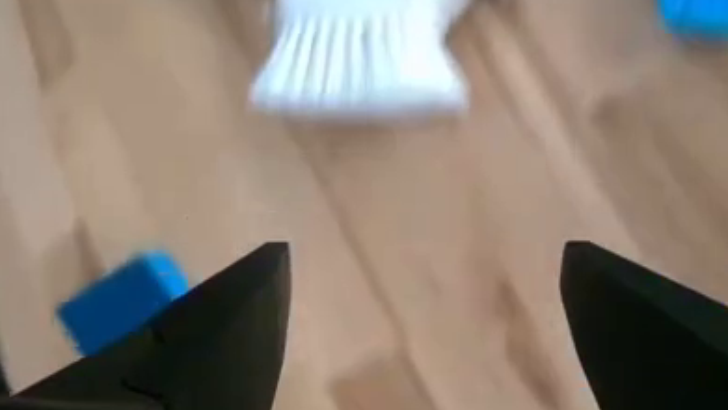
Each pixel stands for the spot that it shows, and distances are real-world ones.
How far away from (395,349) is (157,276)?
4.32 inches

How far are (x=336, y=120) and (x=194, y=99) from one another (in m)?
0.073

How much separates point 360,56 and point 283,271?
10.9cm

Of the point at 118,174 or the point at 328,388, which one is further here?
the point at 118,174

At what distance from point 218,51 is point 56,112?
105 millimetres

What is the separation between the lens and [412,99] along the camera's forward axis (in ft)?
0.640

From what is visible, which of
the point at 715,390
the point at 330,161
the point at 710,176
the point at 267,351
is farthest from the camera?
the point at 330,161

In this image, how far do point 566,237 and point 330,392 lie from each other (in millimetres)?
114

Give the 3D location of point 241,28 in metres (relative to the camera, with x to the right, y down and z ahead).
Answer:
(-0.053, -0.076, 0.257)

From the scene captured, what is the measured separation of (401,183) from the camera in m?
0.230

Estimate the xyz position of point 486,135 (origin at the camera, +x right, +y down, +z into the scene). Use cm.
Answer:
(4.4, -2.5, 21.5)

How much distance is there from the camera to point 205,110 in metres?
0.268

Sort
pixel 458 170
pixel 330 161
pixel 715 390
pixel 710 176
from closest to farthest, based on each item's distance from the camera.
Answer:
pixel 715 390
pixel 710 176
pixel 458 170
pixel 330 161

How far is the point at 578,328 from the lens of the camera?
9.9cm

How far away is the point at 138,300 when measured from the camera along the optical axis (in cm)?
27.2

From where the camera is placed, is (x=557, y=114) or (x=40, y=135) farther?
(x=40, y=135)

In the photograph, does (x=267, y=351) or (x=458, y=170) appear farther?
(x=458, y=170)

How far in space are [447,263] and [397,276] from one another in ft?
0.069

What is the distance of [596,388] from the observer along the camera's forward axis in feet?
0.308

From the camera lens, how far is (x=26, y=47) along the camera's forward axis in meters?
0.315

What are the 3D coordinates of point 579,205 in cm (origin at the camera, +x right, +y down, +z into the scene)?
(7.3, 0.0, 20.3)

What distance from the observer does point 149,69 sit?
28.0 centimetres

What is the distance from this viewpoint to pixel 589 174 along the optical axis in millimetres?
201
